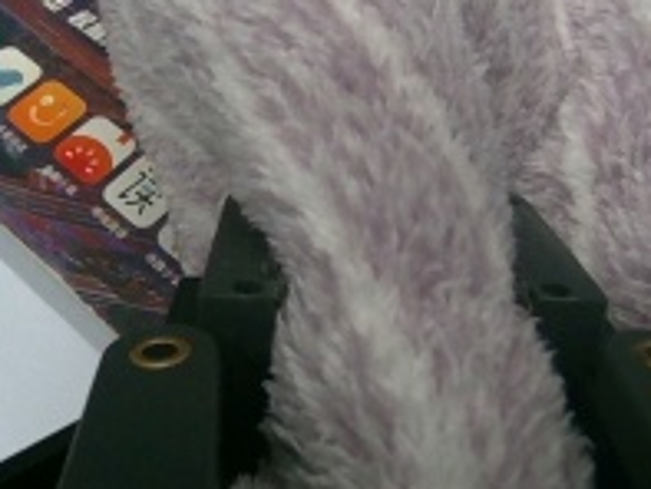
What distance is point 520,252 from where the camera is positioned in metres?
0.087

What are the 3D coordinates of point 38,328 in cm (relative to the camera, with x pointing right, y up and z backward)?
(-5.1, -1.5, -12.8)

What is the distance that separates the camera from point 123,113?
14.1cm

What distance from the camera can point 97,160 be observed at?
5.38 inches

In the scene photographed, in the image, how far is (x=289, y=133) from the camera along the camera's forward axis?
87 millimetres

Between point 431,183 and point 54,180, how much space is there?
0.268ft

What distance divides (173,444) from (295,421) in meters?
0.018

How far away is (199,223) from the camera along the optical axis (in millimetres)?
98

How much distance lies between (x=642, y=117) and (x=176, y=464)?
0.092 m

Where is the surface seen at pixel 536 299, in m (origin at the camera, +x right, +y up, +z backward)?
(0.023, -0.006, -0.079)

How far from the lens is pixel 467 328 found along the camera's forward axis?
0.076m

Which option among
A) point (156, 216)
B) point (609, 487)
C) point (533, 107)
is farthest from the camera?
point (156, 216)

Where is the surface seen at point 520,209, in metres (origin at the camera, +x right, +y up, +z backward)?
(0.026, 0.005, -0.095)

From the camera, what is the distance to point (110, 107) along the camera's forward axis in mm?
142

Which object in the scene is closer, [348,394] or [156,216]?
[348,394]

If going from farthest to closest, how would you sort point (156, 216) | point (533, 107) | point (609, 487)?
point (156, 216), point (533, 107), point (609, 487)

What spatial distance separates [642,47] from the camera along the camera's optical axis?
123mm

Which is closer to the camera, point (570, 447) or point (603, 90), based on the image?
point (570, 447)

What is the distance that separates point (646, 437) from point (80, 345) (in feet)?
0.313

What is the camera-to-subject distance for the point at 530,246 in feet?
0.289

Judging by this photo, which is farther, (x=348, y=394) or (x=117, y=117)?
(x=117, y=117)

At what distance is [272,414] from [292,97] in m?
0.038

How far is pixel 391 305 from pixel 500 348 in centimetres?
1.2
